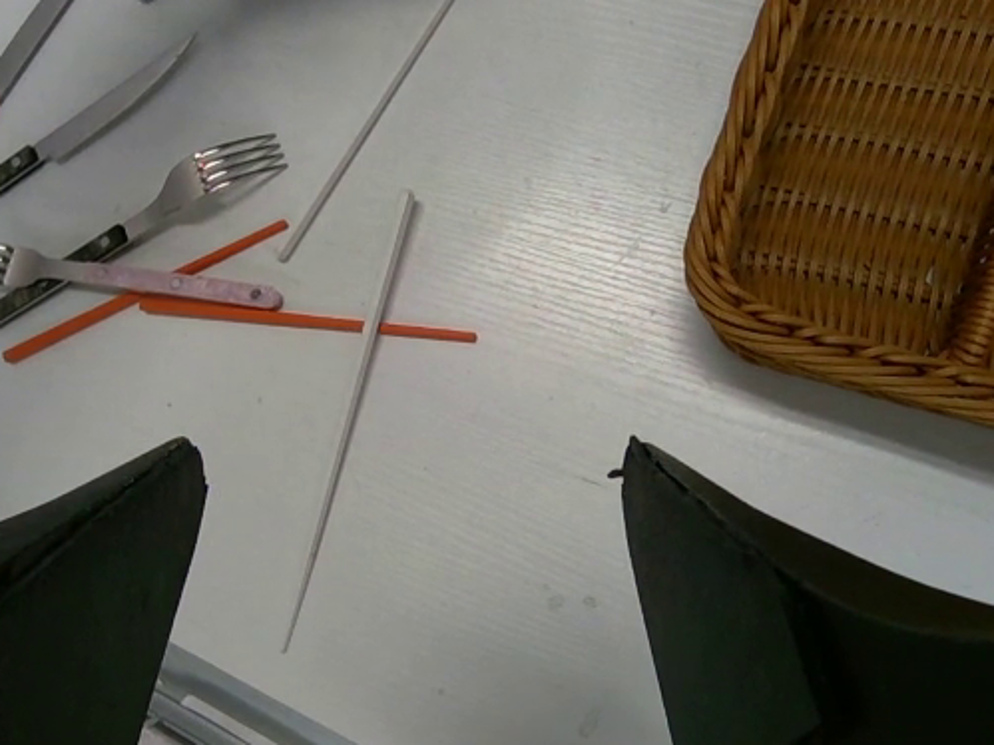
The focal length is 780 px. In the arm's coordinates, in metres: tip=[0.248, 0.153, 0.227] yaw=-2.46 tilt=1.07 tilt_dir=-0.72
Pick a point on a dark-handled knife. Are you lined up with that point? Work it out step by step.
Dark-handled knife: pixel (110, 108)
Spot straight below the gripper: (569, 479)
Gap right in the picture ≈ -0.256 m
Gap up in the picture ≈ 0.208 m
Picture right, in the arm's axes = (cos(yaw), sin(yaw)) = (cos(-2.46), sin(-2.46)) = (-0.777, -0.630)
Picture up, in the arm's axes = (-sin(yaw), cos(yaw)) = (0.630, -0.777)
Move = gap right × picture right + gap up × picture up = -0.256 × (-0.777, -0.630) + 0.208 × (0.630, -0.777) = (0.330, 0.000) m
New position = tip + move = (0.248, 0.153) + (0.330, 0.000) = (0.578, 0.153) m
Distance to move = √(0.330² + 0.000²) = 0.330 m
Lined up (within 0.02 m)? 0.330 ≥ 0.02, so no
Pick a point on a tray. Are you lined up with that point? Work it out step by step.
Tray: pixel (885, 240)
Spot straight below the gripper: (569, 479)
Gap right in the picture ≈ 0.134 m
Gap up in the picture ≈ 0.099 m
Picture right, in the arm's axes = (cos(yaw), sin(yaw)) = (cos(-2.46), sin(-2.46)) = (-0.777, -0.630)
Picture up, in the arm's axes = (-sin(yaw), cos(yaw)) = (0.630, -0.777)
Move = gap right × picture right + gap up × picture up = 0.134 × (-0.777, -0.630) + 0.099 × (0.630, -0.777) = (-0.042, -0.161) m
New position = tip + move = (0.248, 0.153) + (-0.042, -0.161) = (0.206, -0.008) m
Distance to move = √((-0.042)² + (-0.161)²) = 0.166 m
Lined up (within 0.02 m)? 0.166 ≥ 0.02, so no
